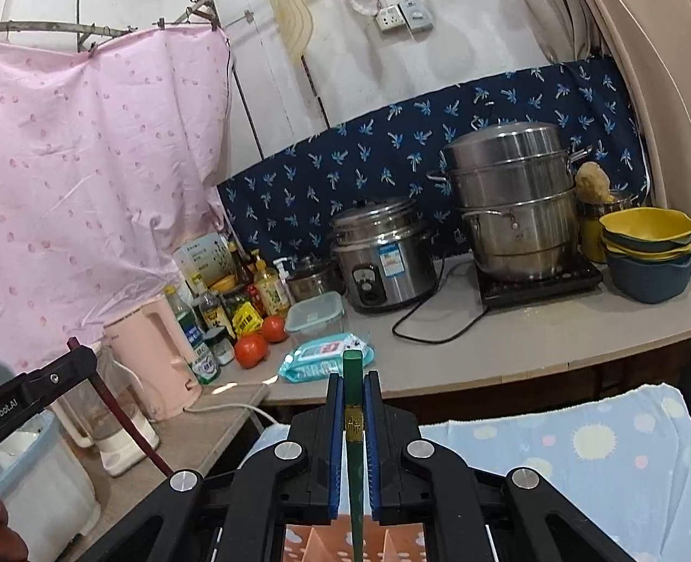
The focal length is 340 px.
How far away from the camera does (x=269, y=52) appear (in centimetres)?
105.6

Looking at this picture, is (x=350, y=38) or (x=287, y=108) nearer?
(x=350, y=38)

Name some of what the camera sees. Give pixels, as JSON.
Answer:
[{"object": "pink curtain", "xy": [53, 180]}]

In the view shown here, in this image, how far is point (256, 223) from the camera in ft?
4.04

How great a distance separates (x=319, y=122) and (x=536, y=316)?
3.102 ft

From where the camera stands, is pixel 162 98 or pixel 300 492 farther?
pixel 162 98

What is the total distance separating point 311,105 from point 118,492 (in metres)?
1.25

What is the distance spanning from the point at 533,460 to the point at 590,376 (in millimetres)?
344

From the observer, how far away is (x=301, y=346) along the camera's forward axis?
747 millimetres

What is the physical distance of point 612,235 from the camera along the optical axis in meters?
0.51

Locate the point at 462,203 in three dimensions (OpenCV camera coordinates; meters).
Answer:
(0.251, -0.171, 0.690)

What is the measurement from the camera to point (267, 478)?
0.06m

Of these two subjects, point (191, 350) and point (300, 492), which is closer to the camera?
point (300, 492)

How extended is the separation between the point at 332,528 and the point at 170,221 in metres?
1.04

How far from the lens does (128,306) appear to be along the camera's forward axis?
79.3 cm

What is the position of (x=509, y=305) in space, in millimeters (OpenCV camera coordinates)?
(353, 49, 670)

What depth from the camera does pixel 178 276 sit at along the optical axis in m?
1.04

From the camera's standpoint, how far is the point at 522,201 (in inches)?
22.80
